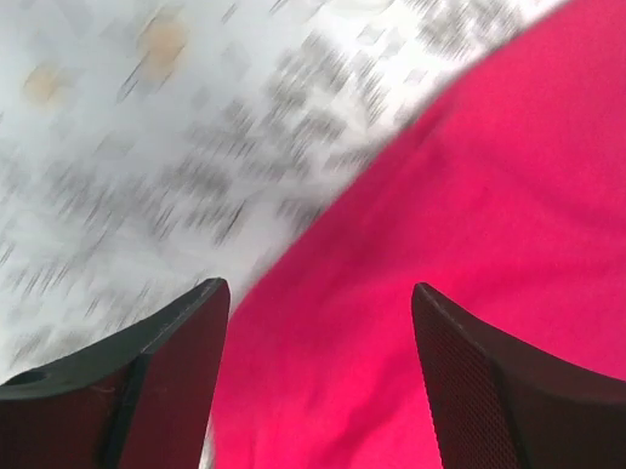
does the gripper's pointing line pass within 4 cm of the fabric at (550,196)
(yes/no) No.
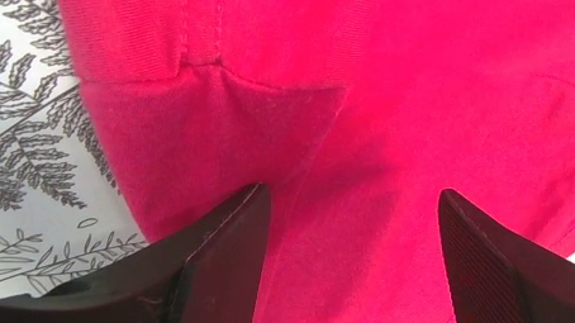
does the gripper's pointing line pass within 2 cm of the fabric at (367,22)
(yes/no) No.
